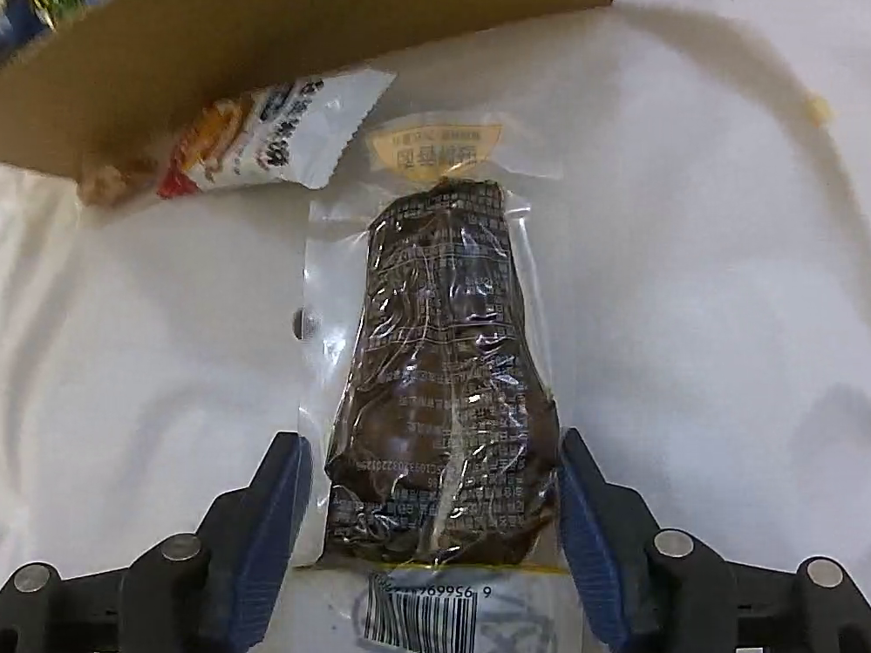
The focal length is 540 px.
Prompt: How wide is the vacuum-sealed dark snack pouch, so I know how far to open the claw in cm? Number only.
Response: 4.2

